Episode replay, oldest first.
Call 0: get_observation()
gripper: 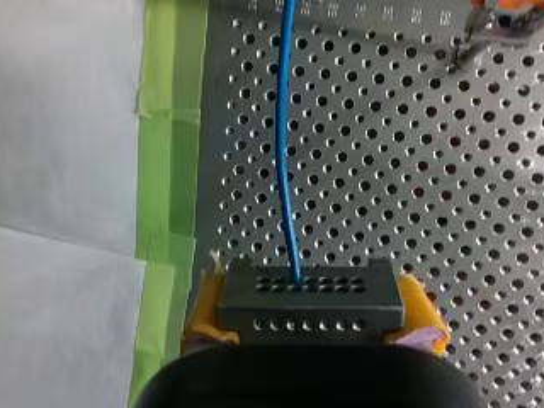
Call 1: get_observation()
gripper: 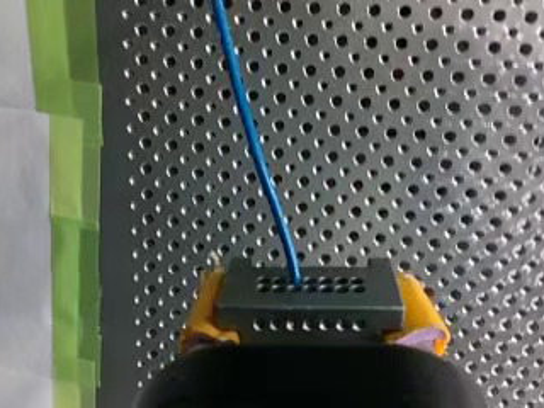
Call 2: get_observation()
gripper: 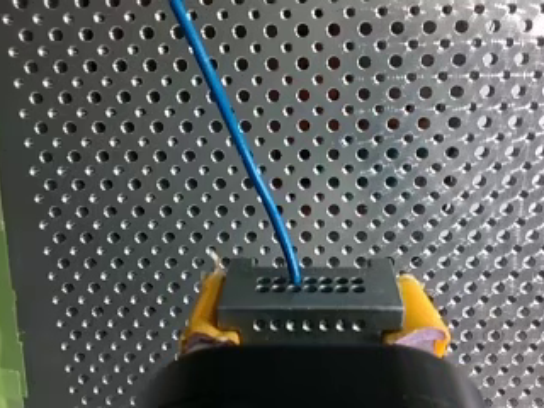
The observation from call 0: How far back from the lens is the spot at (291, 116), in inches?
around 15.4 in
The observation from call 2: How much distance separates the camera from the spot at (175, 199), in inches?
around 14.7 in
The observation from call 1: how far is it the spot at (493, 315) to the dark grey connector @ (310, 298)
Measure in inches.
around 12.5 in
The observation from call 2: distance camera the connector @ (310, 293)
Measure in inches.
around 4.5 in
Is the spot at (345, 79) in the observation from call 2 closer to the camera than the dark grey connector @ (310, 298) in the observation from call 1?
no
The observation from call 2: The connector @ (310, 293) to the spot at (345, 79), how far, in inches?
around 9.9 in
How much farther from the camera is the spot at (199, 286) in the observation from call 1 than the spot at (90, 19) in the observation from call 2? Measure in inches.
2.9 in
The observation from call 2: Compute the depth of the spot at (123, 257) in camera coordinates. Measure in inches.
around 15.3 in
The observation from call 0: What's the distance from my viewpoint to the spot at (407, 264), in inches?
around 15.4 in
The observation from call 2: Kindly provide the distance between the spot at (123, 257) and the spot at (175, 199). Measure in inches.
around 2.4 in
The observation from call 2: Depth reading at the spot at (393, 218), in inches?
around 14.2 in
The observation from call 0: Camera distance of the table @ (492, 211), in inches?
around 14.5 in
